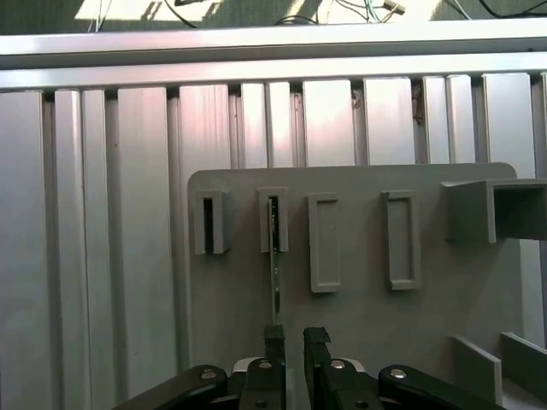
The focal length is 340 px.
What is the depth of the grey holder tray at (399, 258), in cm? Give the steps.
True span ~ 20.6 cm
Opposite edges: (190, 291), (520, 282)
Apparent span = sqrt((520 - 190)**2 + (291 - 282)**2) = 330 px
Depth = focal length * true span / apparent span = 340 * 20.6 / 330 = 21.2 cm
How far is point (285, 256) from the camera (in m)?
0.207
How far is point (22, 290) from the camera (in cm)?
21.1
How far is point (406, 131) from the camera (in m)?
0.218
